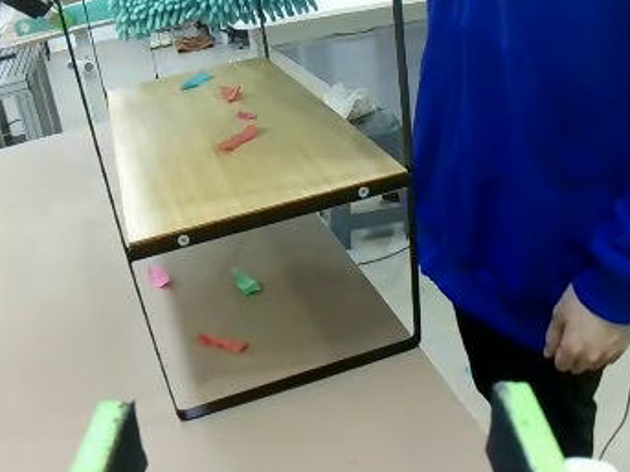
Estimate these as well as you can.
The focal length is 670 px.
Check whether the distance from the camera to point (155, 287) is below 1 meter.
yes
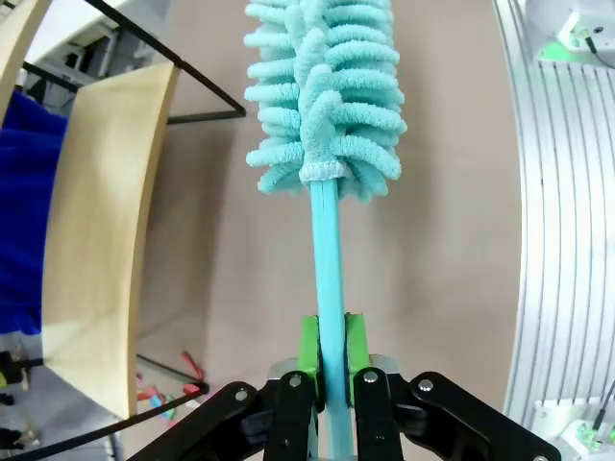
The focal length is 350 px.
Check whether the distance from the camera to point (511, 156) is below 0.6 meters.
yes
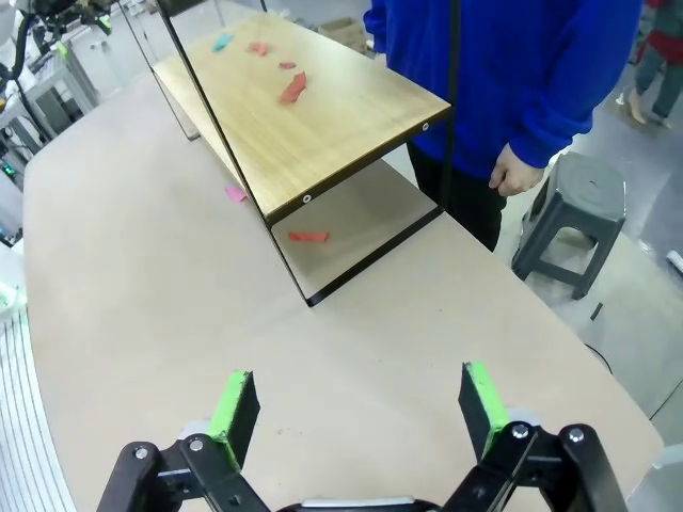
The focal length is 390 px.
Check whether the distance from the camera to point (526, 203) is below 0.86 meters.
no
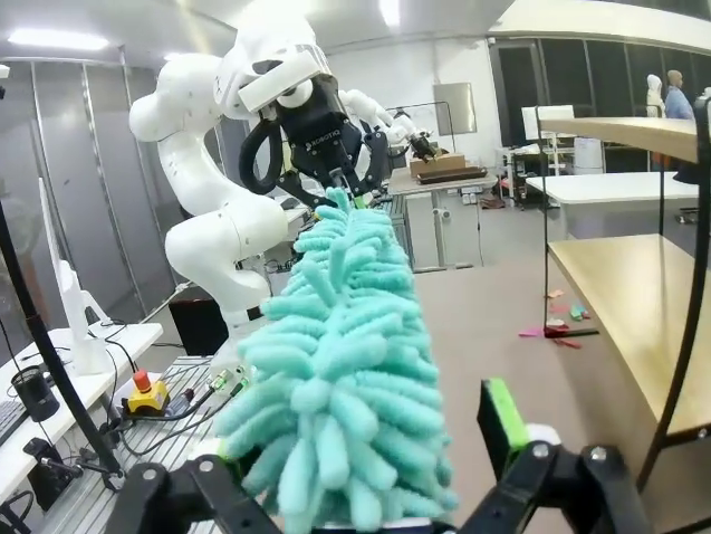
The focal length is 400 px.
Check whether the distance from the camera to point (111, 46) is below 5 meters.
yes
